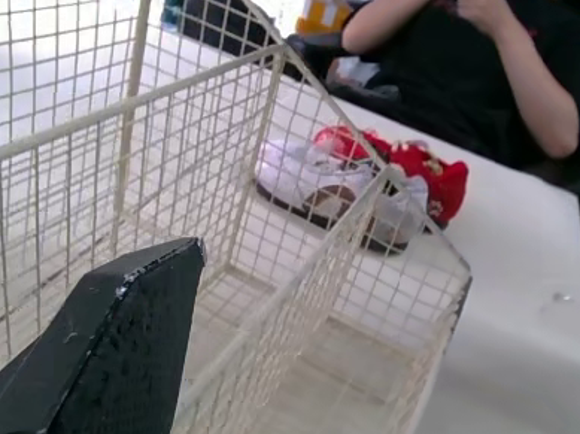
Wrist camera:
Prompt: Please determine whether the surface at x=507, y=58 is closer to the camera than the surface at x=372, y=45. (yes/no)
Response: Yes

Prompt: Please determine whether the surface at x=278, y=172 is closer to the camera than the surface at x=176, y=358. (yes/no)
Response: No

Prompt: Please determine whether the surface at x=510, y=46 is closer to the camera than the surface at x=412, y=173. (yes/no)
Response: No

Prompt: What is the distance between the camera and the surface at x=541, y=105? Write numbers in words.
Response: Forty-one inches

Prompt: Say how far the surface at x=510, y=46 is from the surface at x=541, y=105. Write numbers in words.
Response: Five inches

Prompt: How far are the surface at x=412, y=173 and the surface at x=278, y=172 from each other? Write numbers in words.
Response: Five inches

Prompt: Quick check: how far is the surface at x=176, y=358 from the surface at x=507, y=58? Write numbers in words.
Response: Forty-two inches

